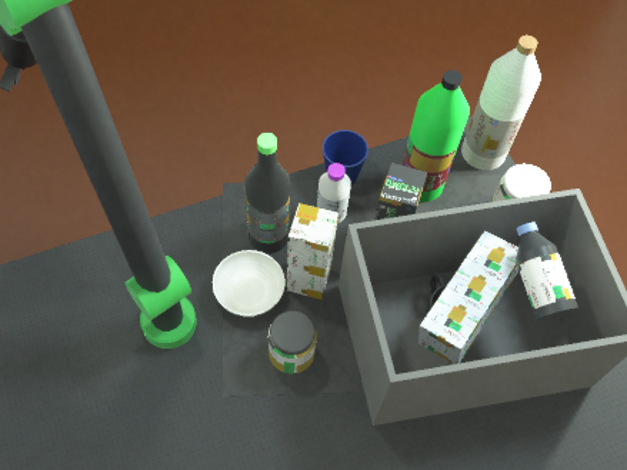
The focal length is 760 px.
The bowl at column 249, row 283 lies at roughly 4.5ft from the camera.
The bottle at column 502, row 106 lies at roughly 4.5ft from the camera.
The jar at column 292, row 342 lies at roughly 4.0ft from the camera.
The box at column 469, row 297 lies at roughly 3.9ft from the camera.
The spot at pixel column 606, row 122 lies at roughly 8.1ft from the camera.
The spot at pixel column 122, row 139 lies at roughly 7.8ft from the camera.
The straight-line distance between the bowl at column 249, row 283 and the jar at column 292, row 342 is 0.6ft.
From where the picture was taken, the spot at pixel column 596, row 337 is about 4.1ft away.
